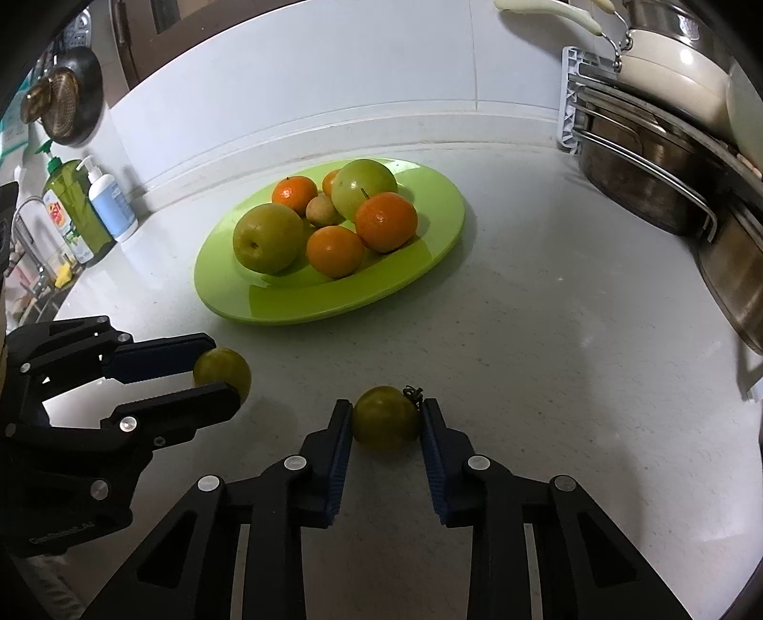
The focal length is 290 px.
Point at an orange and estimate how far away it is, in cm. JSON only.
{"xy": [385, 220], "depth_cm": 16.7}
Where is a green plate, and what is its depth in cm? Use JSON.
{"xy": [295, 295], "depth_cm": 16.8}
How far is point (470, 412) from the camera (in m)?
0.127
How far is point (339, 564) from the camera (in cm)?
9.1
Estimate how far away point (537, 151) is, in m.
0.313
